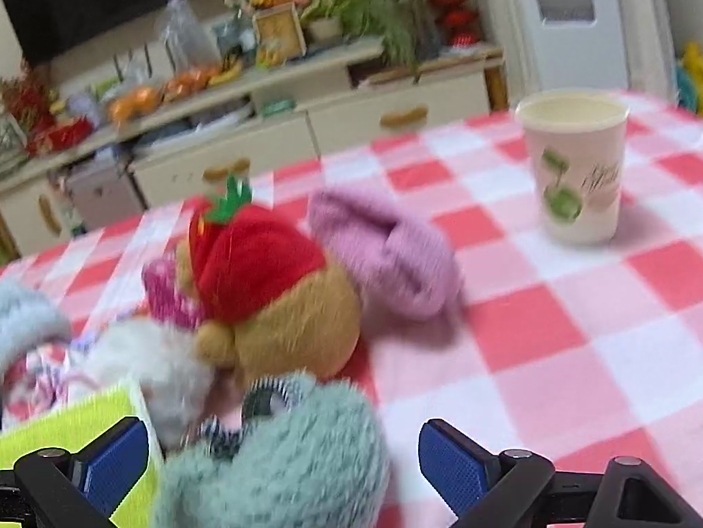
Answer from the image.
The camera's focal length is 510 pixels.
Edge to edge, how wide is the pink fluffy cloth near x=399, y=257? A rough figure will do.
4 cm
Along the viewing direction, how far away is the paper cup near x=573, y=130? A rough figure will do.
21 cm
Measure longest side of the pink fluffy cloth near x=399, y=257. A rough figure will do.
8 cm
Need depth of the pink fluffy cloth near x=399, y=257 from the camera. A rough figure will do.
22 cm
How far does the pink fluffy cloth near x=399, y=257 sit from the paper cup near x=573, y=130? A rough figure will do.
11 cm
